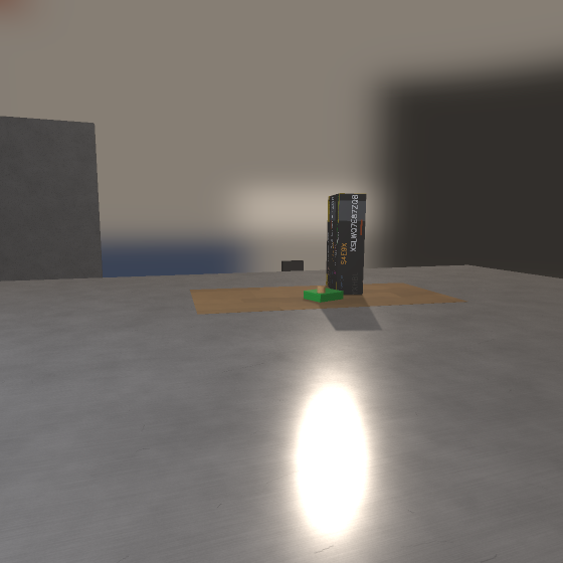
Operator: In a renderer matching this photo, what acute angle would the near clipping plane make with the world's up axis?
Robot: Around 8 degrees.
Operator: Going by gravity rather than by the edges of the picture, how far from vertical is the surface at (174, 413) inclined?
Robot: Around 90 degrees.
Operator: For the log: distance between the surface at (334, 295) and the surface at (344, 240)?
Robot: Around 11.8 cm.
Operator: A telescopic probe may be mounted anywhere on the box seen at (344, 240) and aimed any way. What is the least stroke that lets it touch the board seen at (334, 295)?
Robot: Around 1.9 cm.
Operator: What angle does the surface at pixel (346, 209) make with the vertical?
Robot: Around 0 degrees.
